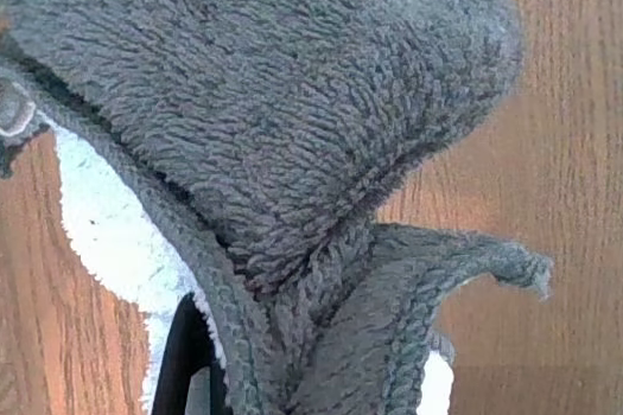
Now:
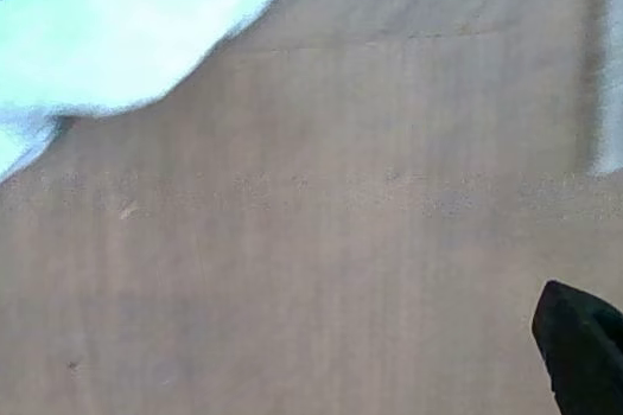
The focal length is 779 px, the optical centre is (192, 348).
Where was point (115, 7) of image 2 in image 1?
out of view
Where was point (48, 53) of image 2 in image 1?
out of view
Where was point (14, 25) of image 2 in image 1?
out of view
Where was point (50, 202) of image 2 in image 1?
out of view
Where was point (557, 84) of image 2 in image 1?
out of view
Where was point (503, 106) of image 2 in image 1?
out of view
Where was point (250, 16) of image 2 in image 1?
out of view
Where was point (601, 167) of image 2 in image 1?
out of view
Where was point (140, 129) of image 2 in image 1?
out of view
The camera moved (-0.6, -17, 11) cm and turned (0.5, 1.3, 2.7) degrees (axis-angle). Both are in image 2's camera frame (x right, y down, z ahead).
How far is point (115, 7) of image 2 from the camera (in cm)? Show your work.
Match in image 1: out of view, so can't triangulate
Depth ≈ 21.6 cm
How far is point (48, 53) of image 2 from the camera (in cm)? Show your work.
Match in image 1: out of view, so can't triangulate
Depth ≈ 22.2 cm
